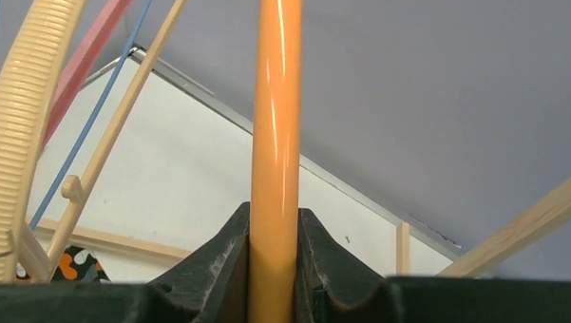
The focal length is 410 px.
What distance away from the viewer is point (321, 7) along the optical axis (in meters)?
0.522

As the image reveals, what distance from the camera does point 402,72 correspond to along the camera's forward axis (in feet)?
1.696

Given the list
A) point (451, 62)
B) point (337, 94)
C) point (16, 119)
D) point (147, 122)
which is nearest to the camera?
point (16, 119)

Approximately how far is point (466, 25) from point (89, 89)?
608mm

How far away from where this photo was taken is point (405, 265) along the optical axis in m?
0.627

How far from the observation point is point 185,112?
0.729m

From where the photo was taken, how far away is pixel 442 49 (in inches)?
18.35

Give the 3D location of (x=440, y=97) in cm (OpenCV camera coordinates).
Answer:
(19.2, -8.0, 50.8)

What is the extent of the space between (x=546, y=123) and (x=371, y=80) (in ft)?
0.695

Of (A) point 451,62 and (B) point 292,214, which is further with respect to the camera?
(A) point 451,62

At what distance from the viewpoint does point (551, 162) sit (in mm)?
482

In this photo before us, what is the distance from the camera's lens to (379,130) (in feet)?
1.981

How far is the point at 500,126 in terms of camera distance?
0.488 m

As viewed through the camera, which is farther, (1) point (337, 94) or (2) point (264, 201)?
(1) point (337, 94)

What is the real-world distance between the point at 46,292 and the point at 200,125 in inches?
27.65

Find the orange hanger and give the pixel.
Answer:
[280, 75]

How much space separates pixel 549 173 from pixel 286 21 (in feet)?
1.649

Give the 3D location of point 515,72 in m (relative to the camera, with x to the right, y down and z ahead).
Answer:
(0.246, -0.095, 0.436)
